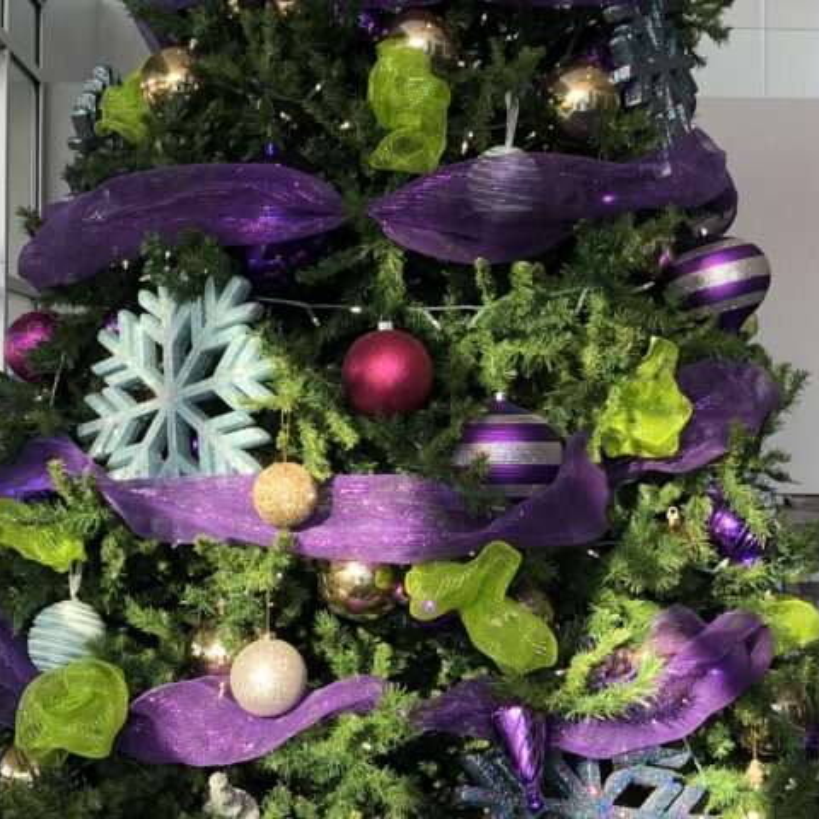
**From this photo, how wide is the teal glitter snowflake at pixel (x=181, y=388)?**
approximately 0.27 metres

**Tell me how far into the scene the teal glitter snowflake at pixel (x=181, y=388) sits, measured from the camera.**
approximately 2.00 metres

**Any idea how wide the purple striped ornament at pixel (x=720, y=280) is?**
approximately 0.16 metres

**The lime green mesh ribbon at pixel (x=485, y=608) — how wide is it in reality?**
approximately 0.12 metres

